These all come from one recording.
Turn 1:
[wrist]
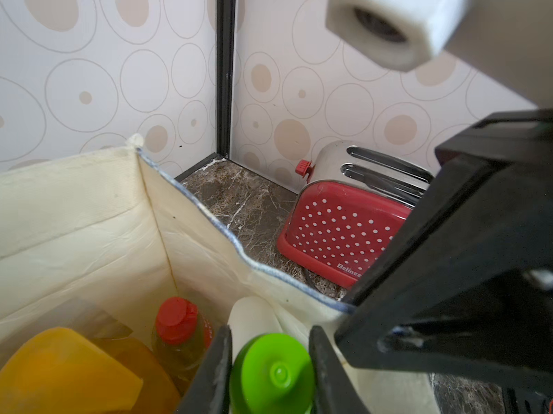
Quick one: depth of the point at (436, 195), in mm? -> 88 millimeters.
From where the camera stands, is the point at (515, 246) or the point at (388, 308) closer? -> The point at (515, 246).
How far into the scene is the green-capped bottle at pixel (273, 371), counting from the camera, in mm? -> 67 millimeters.
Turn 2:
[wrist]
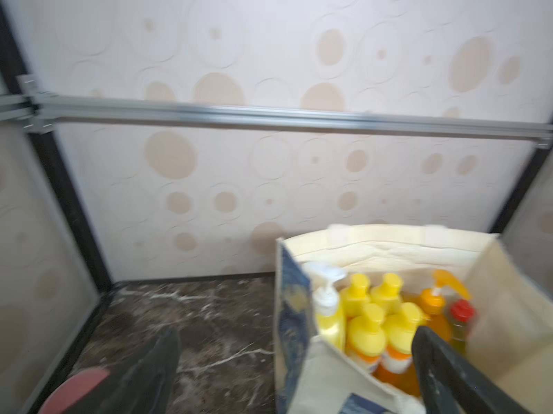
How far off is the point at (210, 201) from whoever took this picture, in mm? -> 600 millimeters.
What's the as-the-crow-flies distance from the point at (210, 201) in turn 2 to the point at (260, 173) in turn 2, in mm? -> 143 millimeters.
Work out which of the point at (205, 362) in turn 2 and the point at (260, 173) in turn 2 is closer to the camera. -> The point at (205, 362) in turn 2.
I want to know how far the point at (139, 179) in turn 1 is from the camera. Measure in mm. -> 152 millimeters.
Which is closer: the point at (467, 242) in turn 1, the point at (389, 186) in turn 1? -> The point at (467, 242) in turn 1.
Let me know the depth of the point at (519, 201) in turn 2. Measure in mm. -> 651 millimeters.
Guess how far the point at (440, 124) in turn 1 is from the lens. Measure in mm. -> 446 millimeters.
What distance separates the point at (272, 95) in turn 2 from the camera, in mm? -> 490 millimeters.
